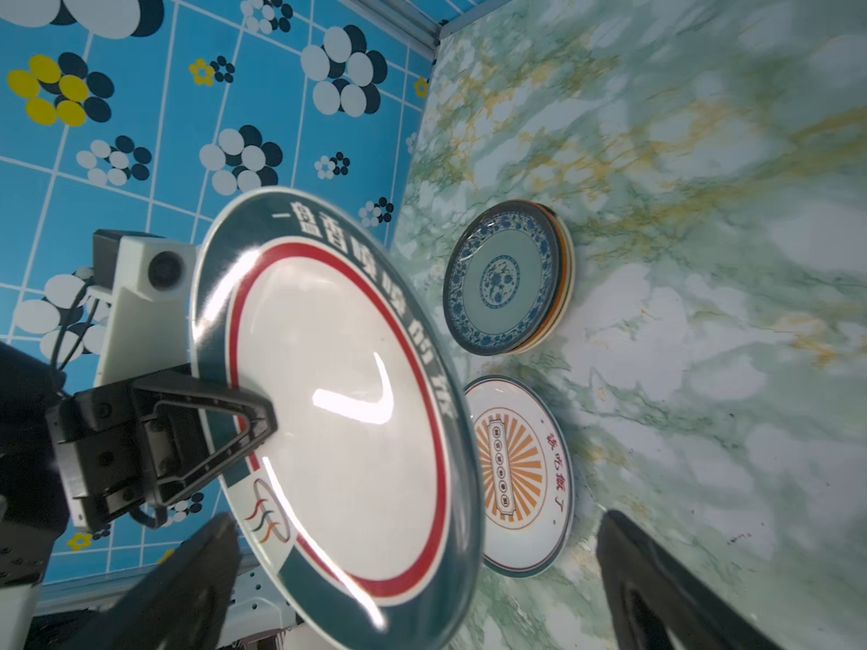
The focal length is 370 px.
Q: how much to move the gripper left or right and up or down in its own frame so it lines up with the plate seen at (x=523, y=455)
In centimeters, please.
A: right: 11.1 and down: 17.8
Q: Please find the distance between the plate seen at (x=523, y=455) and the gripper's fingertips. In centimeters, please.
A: 29.3
